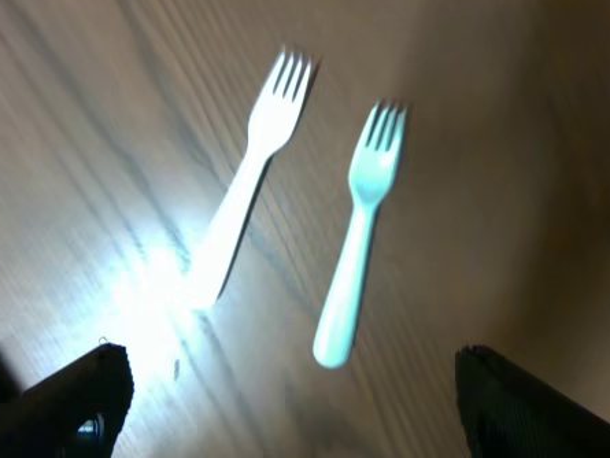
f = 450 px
(1) Which way, up or down in its own camera frame, should the end effector shift to point directly at the white fork seen at (277, 109)?
Solution: up
(2) find the forward offset of the white fork seen at (277, 109) from the fingertips along the gripper's axis
Use meters.
Solution: 0.197m
